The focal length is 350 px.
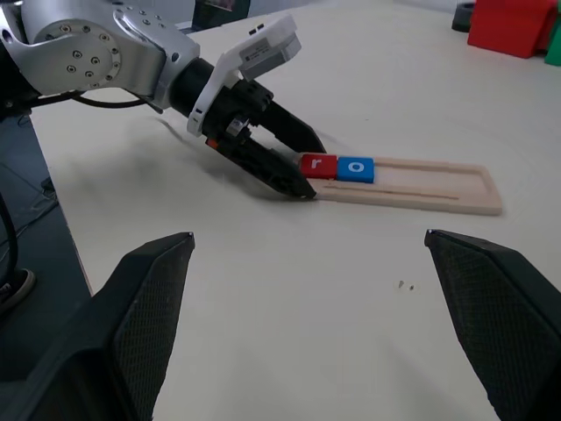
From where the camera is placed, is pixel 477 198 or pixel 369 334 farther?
pixel 477 198

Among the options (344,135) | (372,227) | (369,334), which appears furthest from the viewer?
(344,135)

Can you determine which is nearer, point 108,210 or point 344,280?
point 344,280

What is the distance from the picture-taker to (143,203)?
29.0 centimetres

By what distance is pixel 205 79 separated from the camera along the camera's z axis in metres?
0.27

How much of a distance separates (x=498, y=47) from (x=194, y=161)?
0.51 metres

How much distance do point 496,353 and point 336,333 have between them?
0.407ft

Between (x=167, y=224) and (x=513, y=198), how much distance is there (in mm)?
268

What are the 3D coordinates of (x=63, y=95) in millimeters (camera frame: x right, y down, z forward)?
(-169, -91, 272)

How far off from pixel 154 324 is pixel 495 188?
11.13 inches

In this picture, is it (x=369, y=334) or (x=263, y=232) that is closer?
(x=369, y=334)

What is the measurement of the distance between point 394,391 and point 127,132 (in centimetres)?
35.7

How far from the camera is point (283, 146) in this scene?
348 mm

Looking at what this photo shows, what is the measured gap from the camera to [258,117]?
0.28 metres

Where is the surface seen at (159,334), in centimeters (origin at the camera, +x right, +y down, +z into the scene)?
(-2.5, 2.7, 7.4)

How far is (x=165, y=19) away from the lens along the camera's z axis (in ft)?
0.93

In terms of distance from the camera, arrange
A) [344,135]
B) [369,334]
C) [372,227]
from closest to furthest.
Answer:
[369,334] < [372,227] < [344,135]

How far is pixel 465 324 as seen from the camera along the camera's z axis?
84 mm

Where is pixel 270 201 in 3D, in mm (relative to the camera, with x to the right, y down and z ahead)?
(-5, -7, 278)

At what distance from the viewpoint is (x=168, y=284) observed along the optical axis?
80mm

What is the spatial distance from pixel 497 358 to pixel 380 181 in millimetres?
229

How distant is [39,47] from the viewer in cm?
23.0

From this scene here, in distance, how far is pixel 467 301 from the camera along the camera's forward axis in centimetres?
8.3
